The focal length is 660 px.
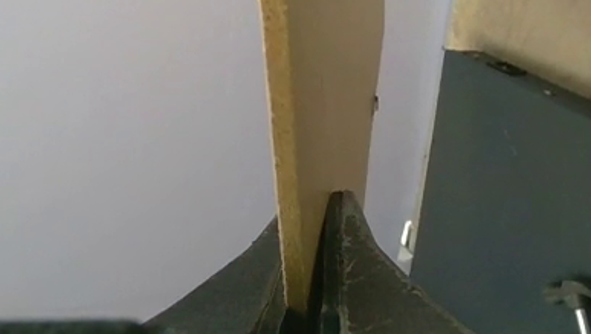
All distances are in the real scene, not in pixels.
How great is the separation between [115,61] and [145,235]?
19.9 centimetres

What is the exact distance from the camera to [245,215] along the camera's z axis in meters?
0.768

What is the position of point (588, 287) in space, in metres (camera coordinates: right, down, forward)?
(0.227, 0.093, 0.499)

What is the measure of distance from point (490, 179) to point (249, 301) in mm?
546

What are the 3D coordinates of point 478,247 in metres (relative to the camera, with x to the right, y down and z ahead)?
(0.177, 0.077, 0.629)

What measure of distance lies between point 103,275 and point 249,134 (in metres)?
0.217

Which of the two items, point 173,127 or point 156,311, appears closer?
point 173,127

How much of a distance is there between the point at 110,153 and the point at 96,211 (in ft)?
0.218

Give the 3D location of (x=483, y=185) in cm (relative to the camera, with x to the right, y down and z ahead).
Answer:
(17.9, 1.7, 61.4)

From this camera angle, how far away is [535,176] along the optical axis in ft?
1.791

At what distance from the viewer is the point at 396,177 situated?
2.672 feet

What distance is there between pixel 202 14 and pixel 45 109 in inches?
6.81

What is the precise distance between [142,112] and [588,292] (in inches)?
17.45

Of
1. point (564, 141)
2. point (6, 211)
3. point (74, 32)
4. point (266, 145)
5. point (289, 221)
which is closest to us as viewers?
point (289, 221)

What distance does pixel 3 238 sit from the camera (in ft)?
2.262

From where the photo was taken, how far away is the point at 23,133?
0.647m

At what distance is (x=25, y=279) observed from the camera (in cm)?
71.6

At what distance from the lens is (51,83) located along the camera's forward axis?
2.072 ft

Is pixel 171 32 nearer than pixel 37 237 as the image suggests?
Yes

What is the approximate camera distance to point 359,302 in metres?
0.086

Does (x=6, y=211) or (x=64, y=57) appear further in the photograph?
(x=6, y=211)

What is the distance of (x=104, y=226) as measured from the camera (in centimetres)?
71.6

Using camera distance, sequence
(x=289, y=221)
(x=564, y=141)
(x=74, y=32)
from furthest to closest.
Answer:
1. (x=74, y=32)
2. (x=564, y=141)
3. (x=289, y=221)
